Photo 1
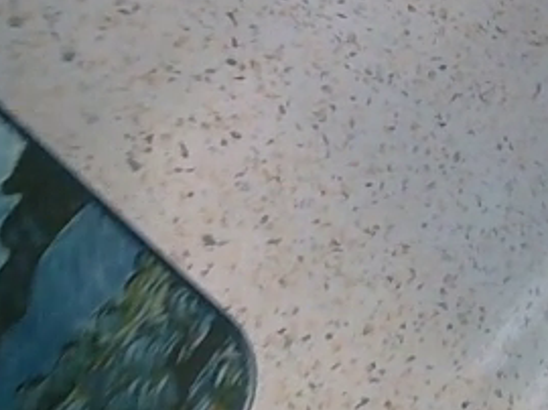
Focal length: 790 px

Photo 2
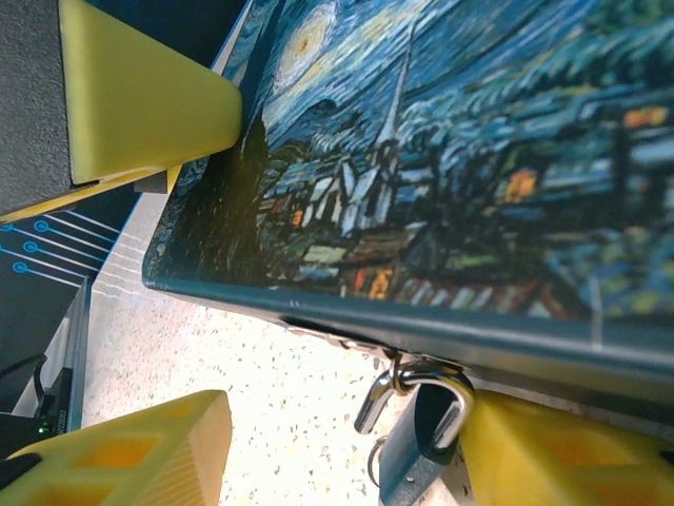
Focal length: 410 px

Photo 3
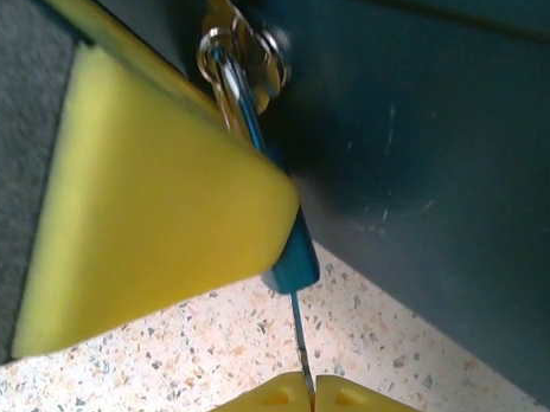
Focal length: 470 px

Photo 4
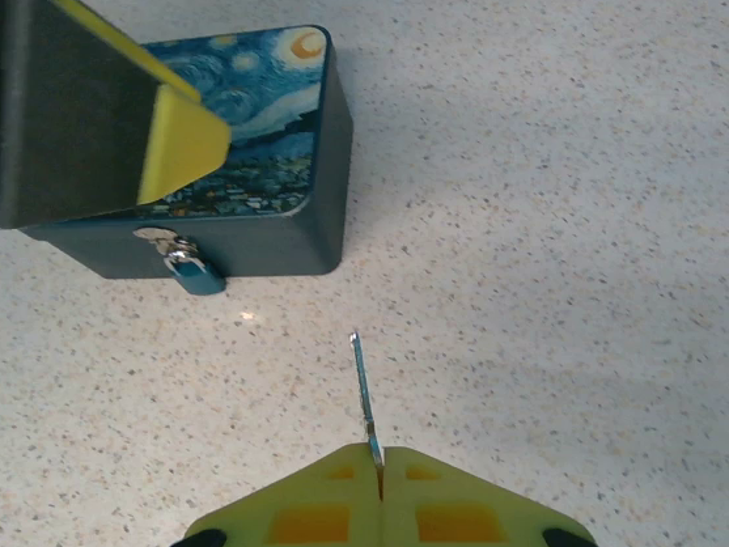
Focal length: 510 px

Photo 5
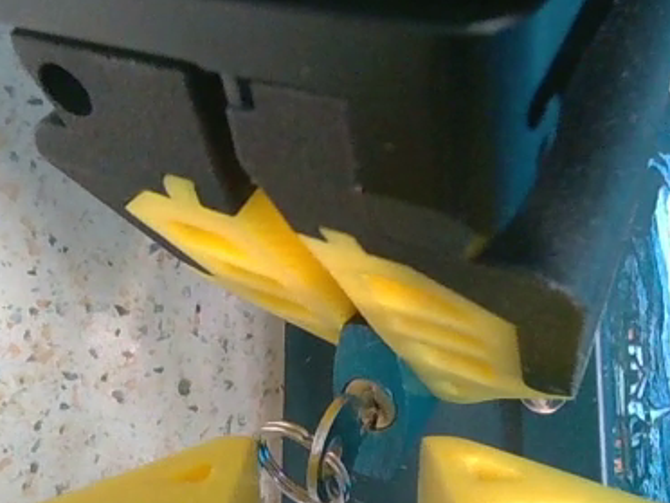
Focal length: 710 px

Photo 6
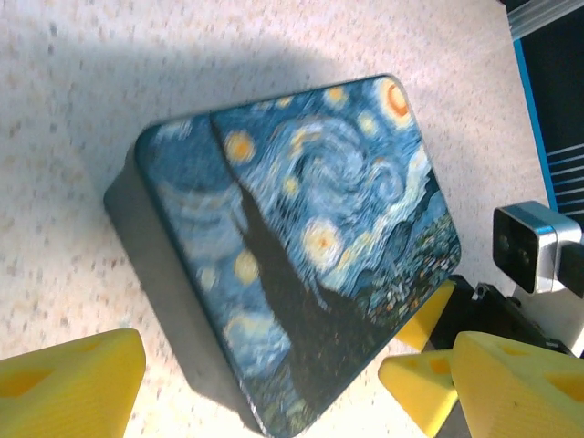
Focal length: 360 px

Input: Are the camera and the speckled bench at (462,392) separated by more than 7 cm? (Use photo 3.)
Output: yes
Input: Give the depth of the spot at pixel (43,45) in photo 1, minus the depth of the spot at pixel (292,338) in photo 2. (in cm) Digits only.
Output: 4.7
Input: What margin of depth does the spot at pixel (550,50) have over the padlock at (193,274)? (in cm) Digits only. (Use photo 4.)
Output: 5.5
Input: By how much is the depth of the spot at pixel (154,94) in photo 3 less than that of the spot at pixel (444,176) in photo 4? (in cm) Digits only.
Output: 28.1
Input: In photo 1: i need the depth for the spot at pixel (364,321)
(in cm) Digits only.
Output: 25.0
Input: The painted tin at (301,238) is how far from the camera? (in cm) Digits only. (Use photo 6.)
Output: 15.1
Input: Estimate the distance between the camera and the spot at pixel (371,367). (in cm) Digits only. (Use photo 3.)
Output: 13.8
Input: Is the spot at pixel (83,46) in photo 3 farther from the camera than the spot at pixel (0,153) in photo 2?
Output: no
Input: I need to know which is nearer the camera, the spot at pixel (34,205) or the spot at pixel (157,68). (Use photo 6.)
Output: spot at pixel (34,205)
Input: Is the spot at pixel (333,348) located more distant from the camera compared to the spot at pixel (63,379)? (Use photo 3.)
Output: no
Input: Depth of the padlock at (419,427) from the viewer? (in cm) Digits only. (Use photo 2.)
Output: 8.0
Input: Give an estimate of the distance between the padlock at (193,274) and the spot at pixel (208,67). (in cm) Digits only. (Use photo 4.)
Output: 12.0
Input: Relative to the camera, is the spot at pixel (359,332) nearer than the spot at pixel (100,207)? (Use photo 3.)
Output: no
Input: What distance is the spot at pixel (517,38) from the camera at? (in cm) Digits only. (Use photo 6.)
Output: 65.6
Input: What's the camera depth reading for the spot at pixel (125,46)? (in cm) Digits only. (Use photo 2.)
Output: 8.2
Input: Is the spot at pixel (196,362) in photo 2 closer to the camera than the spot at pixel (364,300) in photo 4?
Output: yes
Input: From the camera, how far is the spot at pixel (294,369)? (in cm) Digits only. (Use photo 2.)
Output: 17.4
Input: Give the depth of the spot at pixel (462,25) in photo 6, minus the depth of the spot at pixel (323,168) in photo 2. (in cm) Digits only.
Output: 42.6
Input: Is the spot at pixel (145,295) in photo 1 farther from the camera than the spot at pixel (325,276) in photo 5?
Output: yes
